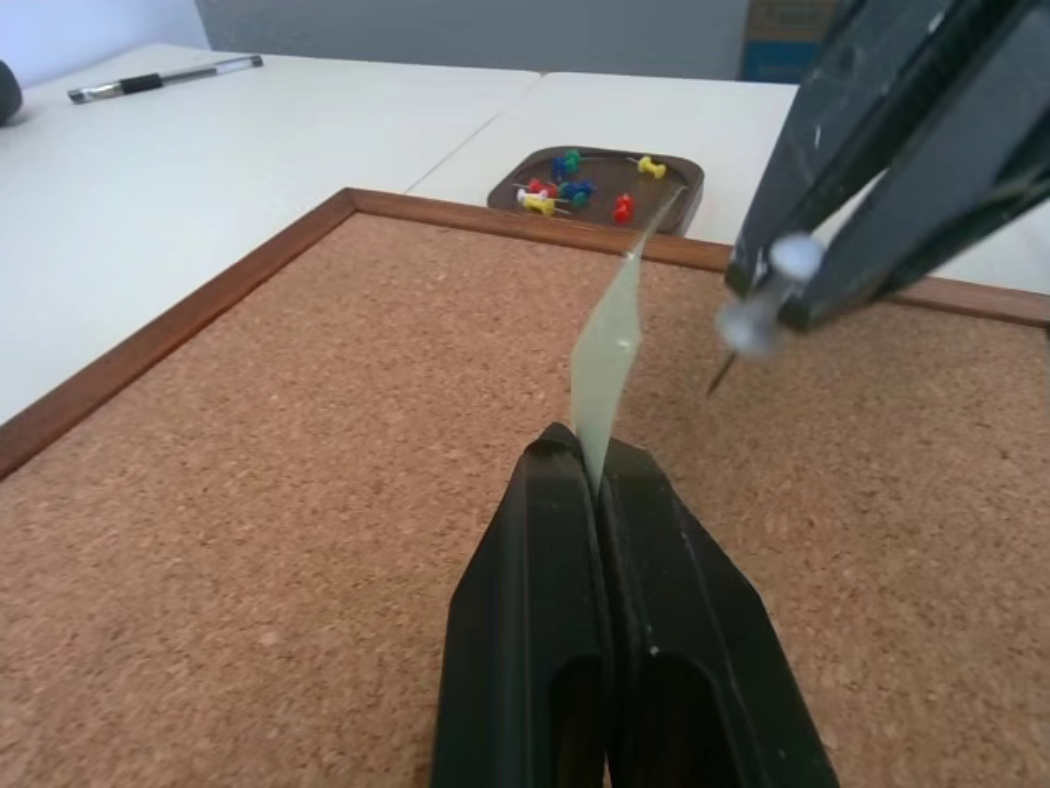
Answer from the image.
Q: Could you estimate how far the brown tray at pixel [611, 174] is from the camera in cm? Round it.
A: 32 cm
